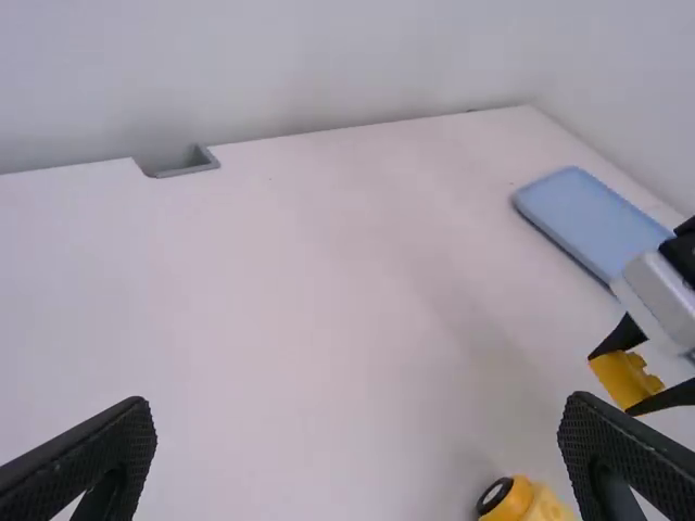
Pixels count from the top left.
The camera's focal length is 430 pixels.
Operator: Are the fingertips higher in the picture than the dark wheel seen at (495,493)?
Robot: yes
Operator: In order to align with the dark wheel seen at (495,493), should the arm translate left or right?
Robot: right
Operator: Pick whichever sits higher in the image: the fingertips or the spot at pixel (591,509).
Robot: the fingertips
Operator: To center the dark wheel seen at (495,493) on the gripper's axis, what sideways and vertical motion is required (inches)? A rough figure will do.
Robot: 3 to the right, then 6 down
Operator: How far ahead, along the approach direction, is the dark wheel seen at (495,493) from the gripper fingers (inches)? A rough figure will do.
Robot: 4
